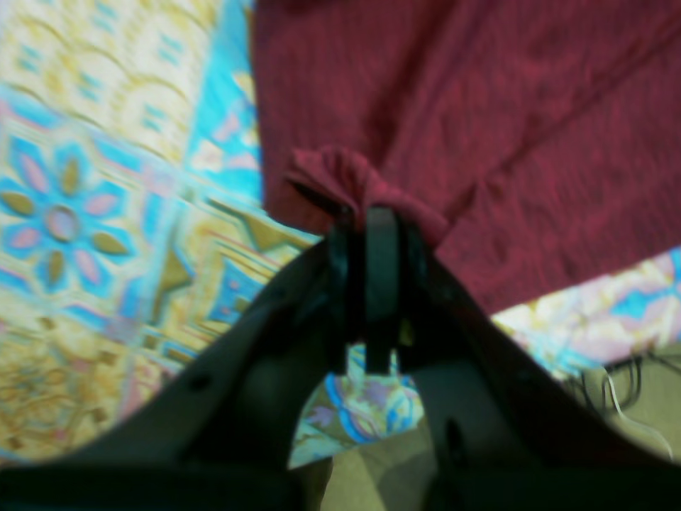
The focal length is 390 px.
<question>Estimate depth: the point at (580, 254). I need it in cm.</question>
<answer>15.8 cm.</answer>
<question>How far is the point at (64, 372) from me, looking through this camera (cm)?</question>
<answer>20.9 cm.</answer>
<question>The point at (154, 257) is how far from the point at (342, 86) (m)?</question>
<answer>0.116 m.</answer>
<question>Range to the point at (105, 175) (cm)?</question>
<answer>18.4 cm.</answer>
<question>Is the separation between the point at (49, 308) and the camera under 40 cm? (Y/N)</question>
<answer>Y.</answer>
